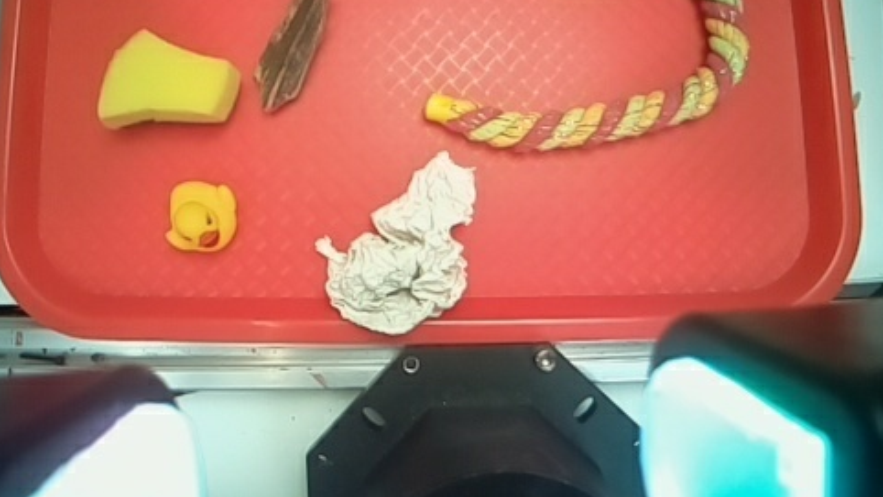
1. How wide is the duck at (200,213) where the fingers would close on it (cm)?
2.8
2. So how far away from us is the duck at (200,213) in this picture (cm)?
26.1
